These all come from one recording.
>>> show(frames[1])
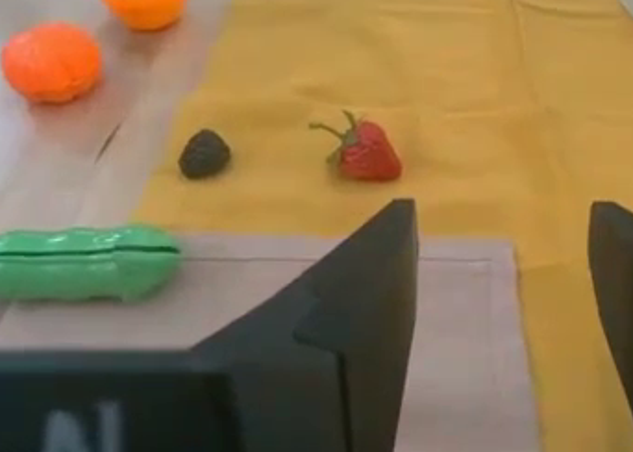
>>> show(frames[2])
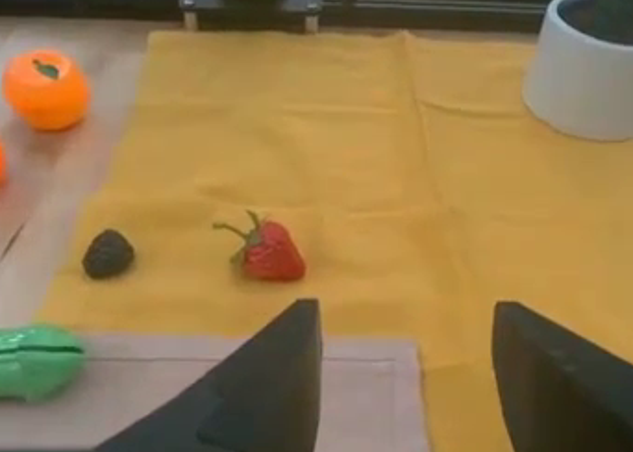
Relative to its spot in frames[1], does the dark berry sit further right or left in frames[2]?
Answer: Left
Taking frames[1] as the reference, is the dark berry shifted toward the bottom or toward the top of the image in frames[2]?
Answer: Toward the bottom
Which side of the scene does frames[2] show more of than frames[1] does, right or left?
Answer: Right
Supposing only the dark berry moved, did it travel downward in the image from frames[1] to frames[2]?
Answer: Yes
